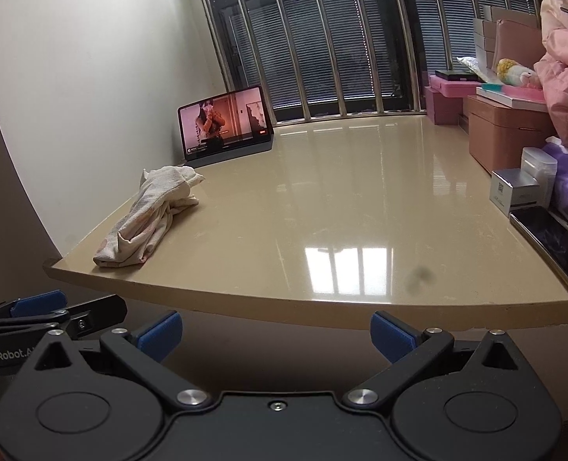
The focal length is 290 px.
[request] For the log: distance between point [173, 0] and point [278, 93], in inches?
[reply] Approximately 23.0 inches.
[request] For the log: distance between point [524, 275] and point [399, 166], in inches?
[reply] Approximately 13.6 inches.
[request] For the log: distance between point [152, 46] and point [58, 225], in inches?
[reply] Approximately 25.4 inches.
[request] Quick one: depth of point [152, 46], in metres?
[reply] That's 0.756 metres.
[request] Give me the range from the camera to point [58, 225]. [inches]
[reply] I'd estimate 20.8 inches.
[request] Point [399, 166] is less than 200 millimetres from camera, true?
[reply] No
